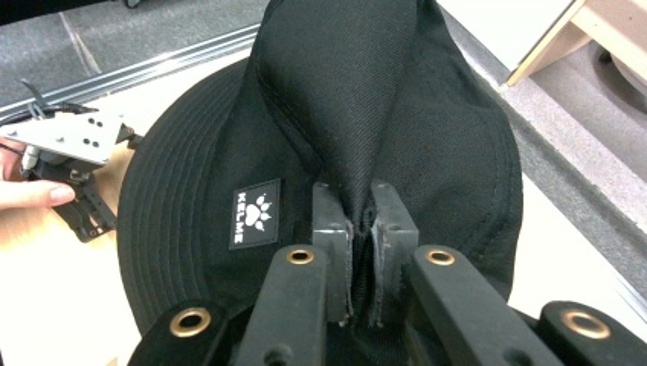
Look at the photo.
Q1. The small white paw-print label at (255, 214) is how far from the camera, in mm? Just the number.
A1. 146

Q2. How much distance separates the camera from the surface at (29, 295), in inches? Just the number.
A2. 13.4

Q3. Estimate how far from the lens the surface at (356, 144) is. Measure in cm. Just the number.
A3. 10.1

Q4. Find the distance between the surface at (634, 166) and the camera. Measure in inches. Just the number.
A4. 51.1

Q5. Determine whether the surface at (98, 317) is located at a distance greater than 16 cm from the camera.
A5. Yes

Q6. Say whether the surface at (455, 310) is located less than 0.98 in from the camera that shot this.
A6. No

